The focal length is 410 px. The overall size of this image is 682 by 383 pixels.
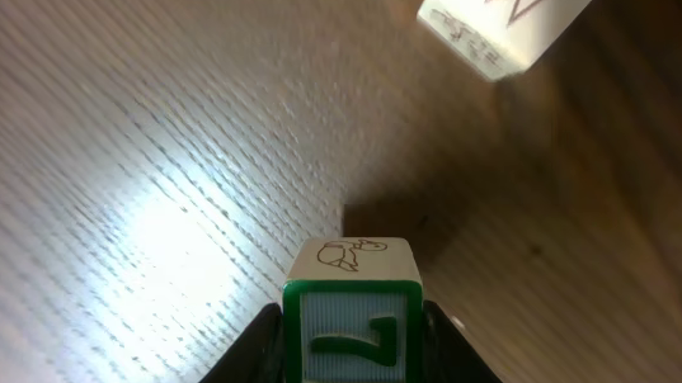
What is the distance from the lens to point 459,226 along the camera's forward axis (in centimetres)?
13.6

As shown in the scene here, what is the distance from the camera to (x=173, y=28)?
129mm

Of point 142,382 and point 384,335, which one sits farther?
point 142,382

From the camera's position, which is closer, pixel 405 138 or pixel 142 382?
pixel 405 138

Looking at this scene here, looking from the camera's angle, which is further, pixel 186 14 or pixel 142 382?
pixel 142 382

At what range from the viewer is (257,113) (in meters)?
0.13

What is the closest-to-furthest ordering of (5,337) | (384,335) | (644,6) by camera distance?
(384,335) → (644,6) → (5,337)

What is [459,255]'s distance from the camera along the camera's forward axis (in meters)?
0.14

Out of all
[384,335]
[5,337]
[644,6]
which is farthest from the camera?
[5,337]

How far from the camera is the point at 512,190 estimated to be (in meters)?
0.13

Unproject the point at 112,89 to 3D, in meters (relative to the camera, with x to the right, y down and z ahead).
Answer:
(-0.075, -0.033, 0.134)

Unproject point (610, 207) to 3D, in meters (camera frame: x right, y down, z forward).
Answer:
(0.087, 0.005, 0.132)

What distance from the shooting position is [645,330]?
5.46 inches

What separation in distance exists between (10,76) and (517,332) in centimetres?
19.1

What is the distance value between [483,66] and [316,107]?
0.05 m

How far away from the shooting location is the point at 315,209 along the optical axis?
138 millimetres

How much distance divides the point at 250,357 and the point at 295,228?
0.07 metres

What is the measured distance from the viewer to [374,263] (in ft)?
0.31

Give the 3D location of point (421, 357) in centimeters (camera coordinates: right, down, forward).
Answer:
(1.7, 3.4, 8.6)

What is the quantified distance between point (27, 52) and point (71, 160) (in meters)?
0.04

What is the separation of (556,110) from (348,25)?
70 mm

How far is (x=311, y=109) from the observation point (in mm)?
132

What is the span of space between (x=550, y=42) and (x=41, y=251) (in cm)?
17.3
